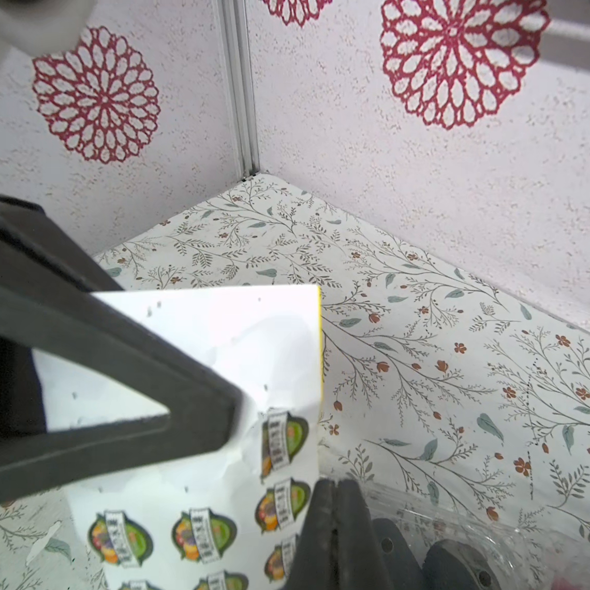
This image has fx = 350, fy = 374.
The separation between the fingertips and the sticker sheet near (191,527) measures 1.7 inches.
